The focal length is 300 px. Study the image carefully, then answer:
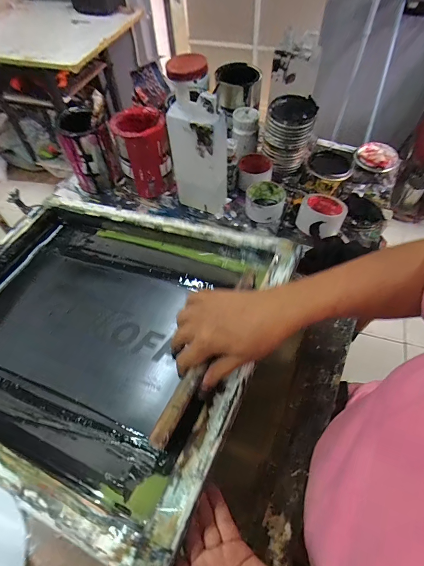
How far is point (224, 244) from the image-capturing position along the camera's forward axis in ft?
1.716

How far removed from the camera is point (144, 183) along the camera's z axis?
2.300 ft

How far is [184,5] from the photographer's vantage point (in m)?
1.841

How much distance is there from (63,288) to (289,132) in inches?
21.94

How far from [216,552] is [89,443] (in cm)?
20.1

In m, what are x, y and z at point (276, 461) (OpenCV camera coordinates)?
(0.095, 0.263, 0.414)

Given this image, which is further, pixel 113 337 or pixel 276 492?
pixel 113 337

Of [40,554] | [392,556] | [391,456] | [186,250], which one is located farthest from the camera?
[186,250]

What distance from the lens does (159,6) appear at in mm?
1809

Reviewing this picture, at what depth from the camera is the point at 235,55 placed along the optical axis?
1.939m

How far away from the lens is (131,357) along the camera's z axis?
0.454 metres

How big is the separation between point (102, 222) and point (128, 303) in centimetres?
22.6

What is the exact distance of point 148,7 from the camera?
1768 mm

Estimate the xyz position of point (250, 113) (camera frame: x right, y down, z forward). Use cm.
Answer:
(8.9, -37.9, 72.6)

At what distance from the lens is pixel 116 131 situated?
2.071ft

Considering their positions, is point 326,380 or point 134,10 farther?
point 134,10

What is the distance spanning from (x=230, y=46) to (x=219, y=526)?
7.618ft

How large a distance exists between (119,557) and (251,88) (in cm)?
86.1

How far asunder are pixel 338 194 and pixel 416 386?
1.836ft

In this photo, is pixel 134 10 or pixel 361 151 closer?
pixel 361 151

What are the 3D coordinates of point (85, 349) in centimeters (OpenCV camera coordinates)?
(-20.0, 11.0, 47.7)

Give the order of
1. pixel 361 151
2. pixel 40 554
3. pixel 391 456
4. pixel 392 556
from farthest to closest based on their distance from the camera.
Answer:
pixel 361 151 → pixel 40 554 → pixel 391 456 → pixel 392 556

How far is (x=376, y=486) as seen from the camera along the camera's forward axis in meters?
0.236
